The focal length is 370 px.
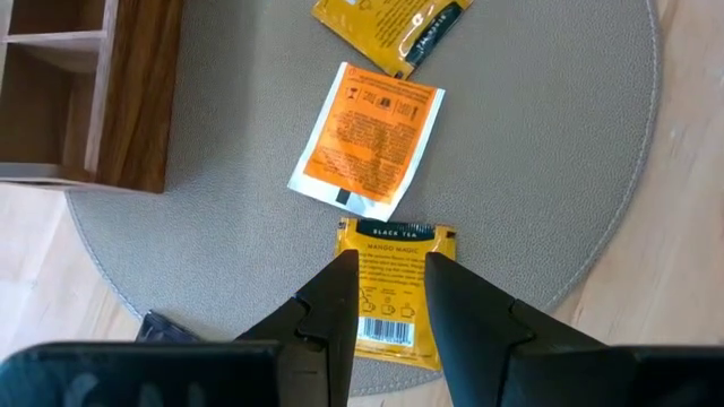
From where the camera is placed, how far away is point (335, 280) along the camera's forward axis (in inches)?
3.25

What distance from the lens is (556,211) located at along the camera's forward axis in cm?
19.7

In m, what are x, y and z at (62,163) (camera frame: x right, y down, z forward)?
(-0.203, -0.030, 0.243)

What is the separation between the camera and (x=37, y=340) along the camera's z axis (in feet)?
0.811

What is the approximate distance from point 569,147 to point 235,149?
0.647ft

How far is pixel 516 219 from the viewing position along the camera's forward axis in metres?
0.200

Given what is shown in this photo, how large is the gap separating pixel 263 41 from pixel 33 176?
0.486 feet

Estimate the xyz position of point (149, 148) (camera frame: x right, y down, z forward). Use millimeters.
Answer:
(-137, -38, 231)

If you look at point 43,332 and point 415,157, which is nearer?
point 415,157

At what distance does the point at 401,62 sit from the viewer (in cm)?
21.5

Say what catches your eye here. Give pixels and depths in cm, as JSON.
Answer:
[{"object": "yellow tea bag", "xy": [393, 296], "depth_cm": 20.2}, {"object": "round grey mat", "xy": [543, 182], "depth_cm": 20.0}]

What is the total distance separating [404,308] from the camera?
7.88 inches

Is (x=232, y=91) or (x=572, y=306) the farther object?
(x=232, y=91)

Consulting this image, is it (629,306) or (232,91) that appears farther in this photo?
(232,91)

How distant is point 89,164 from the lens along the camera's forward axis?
19.4 centimetres

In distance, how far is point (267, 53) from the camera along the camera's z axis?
0.235m

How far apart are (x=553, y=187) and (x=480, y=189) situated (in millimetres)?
39

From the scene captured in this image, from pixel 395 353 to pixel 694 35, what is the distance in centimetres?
23.3
